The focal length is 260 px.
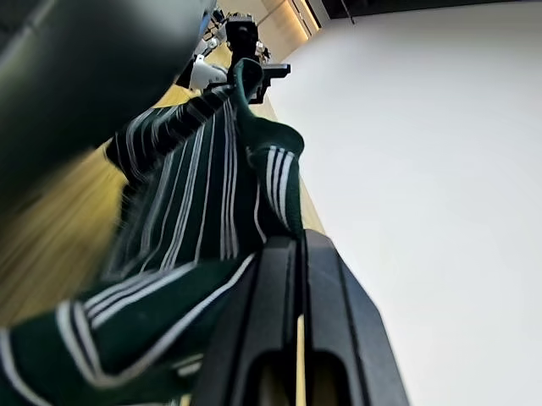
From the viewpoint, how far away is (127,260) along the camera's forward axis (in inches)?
7.58

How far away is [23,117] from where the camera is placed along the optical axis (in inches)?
5.81

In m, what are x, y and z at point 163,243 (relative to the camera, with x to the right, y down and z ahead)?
(-0.075, 0.018, 0.172)

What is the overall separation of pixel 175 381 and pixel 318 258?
7.5 centimetres

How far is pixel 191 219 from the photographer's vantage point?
0.532 feet

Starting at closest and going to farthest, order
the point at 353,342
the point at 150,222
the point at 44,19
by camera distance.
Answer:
1. the point at 353,342
2. the point at 44,19
3. the point at 150,222

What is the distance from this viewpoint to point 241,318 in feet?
0.212

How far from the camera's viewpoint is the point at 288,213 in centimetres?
9.7

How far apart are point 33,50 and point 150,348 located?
16.3 centimetres

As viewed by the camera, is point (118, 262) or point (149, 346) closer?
point (149, 346)

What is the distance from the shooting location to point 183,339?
8.8 centimetres

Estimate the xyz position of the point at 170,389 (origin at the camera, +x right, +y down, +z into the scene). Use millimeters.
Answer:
(-42, 69, 102)

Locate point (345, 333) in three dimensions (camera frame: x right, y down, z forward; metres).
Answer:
(0.016, 0.027, 0.060)

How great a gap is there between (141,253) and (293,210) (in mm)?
136

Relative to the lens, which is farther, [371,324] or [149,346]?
[149,346]

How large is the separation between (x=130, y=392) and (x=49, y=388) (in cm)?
2.8

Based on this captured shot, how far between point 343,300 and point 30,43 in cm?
19.3

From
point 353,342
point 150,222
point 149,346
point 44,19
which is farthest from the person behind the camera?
point 150,222

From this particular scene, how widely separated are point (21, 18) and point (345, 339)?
199mm

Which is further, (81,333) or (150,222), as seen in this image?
(150,222)

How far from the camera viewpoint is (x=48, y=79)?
0.145 meters

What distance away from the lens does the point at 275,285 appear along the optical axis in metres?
0.070

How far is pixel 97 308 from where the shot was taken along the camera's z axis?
96 mm
